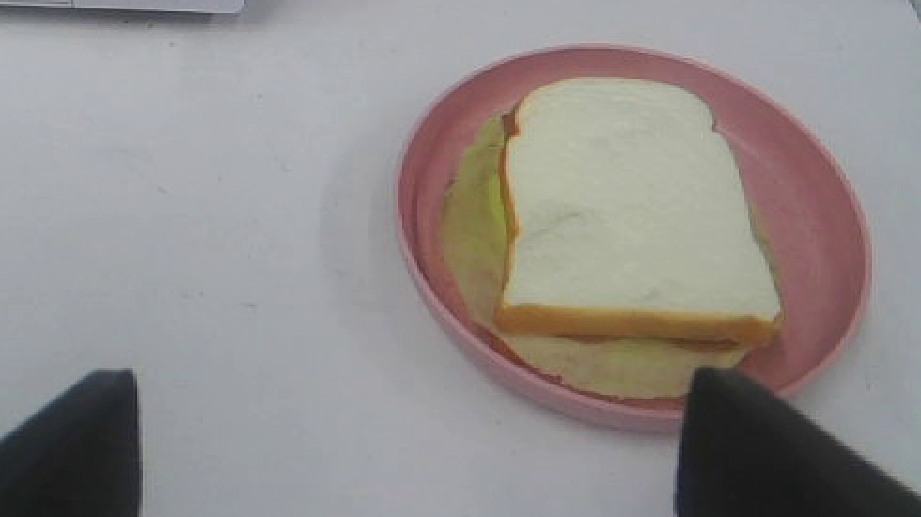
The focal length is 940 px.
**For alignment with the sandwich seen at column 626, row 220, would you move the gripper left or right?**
right

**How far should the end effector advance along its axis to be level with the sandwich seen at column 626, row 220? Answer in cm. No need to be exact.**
26 cm

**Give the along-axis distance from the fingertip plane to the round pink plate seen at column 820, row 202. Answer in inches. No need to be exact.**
12 in

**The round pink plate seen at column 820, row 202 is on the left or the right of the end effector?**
right

